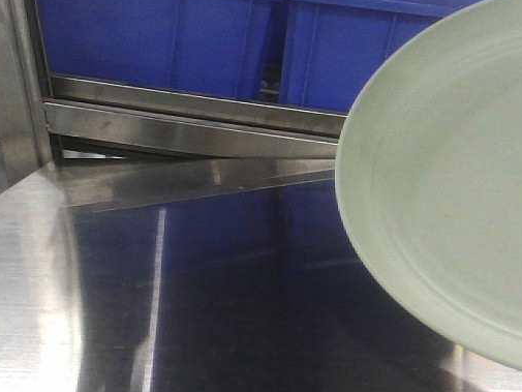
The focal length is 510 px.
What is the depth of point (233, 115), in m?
0.691
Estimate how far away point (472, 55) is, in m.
0.310
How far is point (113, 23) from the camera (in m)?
0.722
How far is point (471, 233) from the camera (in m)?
0.260
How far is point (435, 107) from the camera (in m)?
0.309
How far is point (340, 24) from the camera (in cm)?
67.3
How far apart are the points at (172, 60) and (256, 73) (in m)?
0.127
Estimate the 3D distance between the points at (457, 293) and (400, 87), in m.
0.133
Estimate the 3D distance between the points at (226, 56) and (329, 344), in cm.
55.6
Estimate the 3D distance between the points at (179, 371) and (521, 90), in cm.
25.5
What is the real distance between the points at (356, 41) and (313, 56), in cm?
5.9
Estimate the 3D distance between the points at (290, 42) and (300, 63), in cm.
3.5
